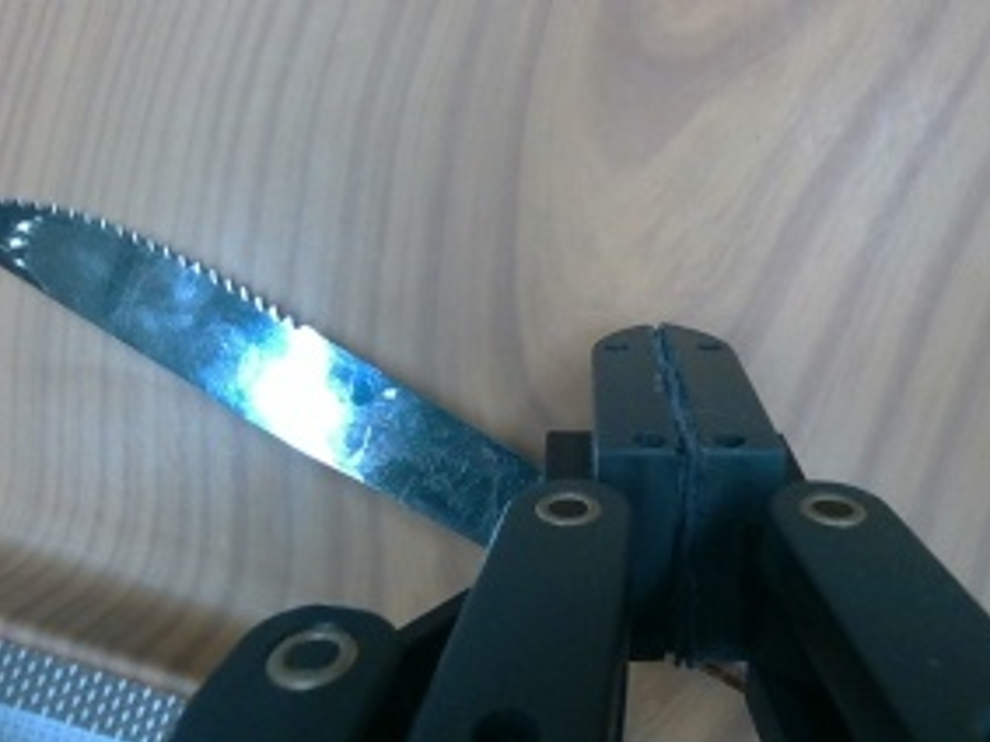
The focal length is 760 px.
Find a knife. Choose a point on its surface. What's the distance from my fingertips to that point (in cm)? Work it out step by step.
Where the fingertips would meet: at (669, 433), depth ≈ 11.2 cm
Knife: at (236, 358), depth ≈ 10.7 cm
Forward = object depth − fingertip depth = 10.7 − 11.2 = -0.5 cm
Right of the fingertips ≈ -6.2 cm
Down from the fingertips ≈ -1.1 cm
Total distance = √(forward² + right² + down²) = √((-0.5)² + (-6.2)² + (-1.1)²) = 6.3 cm
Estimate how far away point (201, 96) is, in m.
0.108
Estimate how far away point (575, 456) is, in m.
0.090
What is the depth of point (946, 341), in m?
0.112
